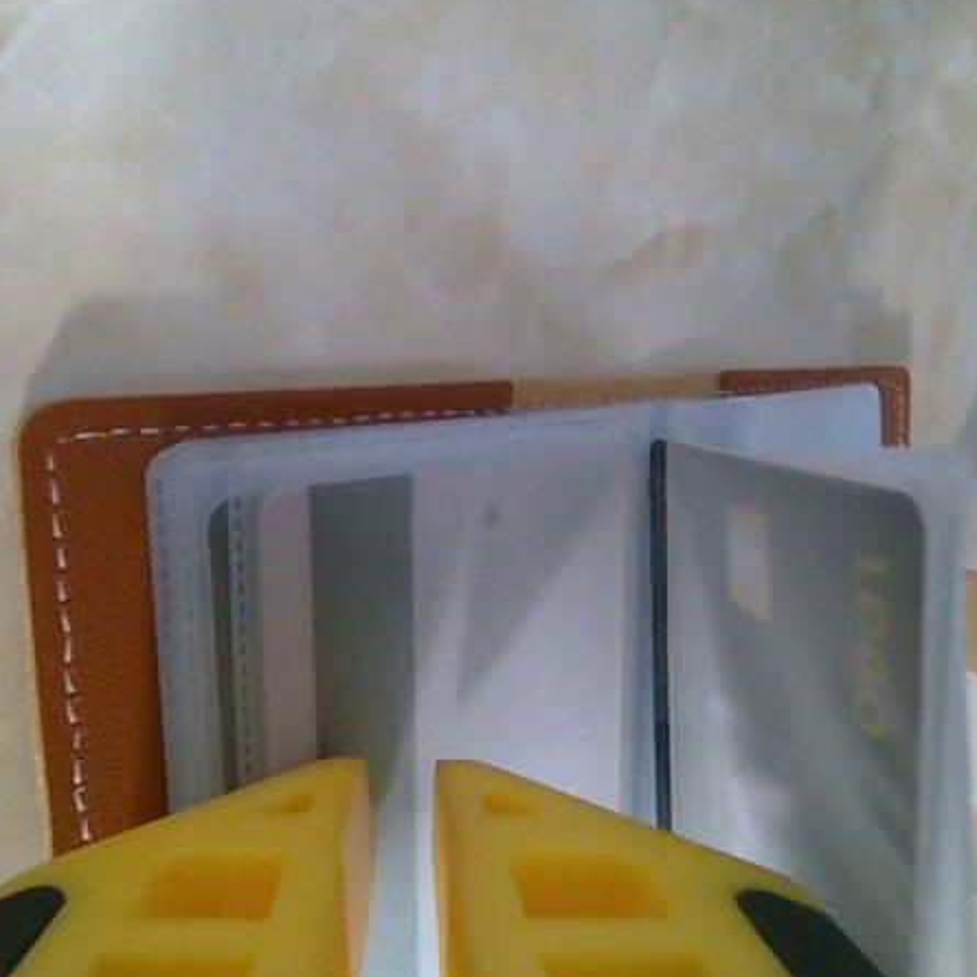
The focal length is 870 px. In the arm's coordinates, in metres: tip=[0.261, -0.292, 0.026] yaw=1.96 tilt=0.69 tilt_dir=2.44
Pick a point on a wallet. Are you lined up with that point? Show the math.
Wallet: pixel (84, 451)
Spot straight below the gripper: (358, 774)
Error right in the image: about -0.028 m
Error up in the image: about 0.038 m
Image right, in the arm's axes = (cos(yaw), sin(yaw)) = (cos(1.96), sin(1.96)) = (-0.379, 0.925)
Image up, in the arm's axes = (-sin(yaw), cos(yaw)) = (-0.925, -0.379)
Move = error right * image right + error up * image up = -0.028 * (-0.379, 0.925) + 0.038 * (-0.925, -0.379) = (-0.025, -0.040) m
New position = tip + move = (0.261, -0.292) + (-0.025, -0.040) = (0.236, -0.332) m
Length of the move = sqrt((-0.025)^2 + (-0.040)^2) = 0.047 m
Lined up (within 0.02 m)? 0.047 >= 0.02, so no
